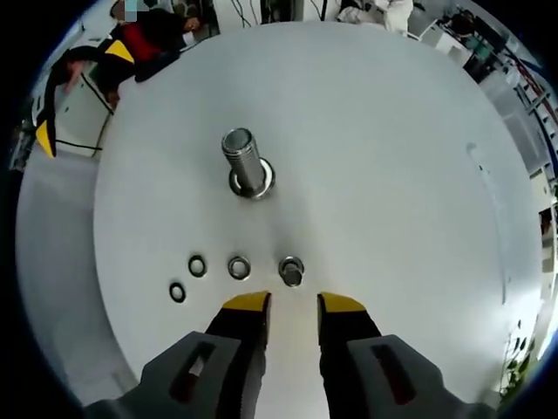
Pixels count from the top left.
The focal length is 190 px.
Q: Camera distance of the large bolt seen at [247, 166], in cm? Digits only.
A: 10.4
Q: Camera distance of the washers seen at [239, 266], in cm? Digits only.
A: 13.9
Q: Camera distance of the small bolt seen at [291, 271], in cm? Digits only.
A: 13.7
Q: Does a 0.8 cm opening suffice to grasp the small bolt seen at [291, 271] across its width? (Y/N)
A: N
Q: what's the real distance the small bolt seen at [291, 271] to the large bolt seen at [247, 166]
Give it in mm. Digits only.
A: 83
